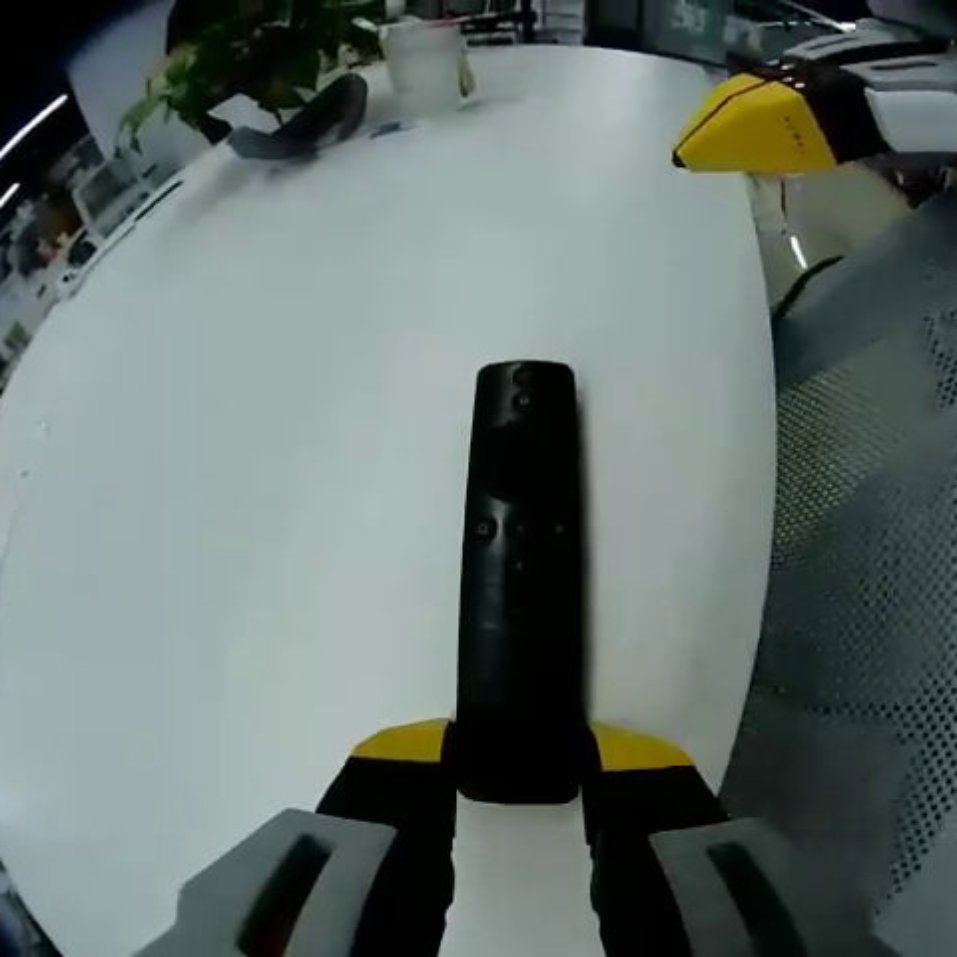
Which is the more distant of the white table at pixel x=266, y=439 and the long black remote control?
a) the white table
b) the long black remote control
a
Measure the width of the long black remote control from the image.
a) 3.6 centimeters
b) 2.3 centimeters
a
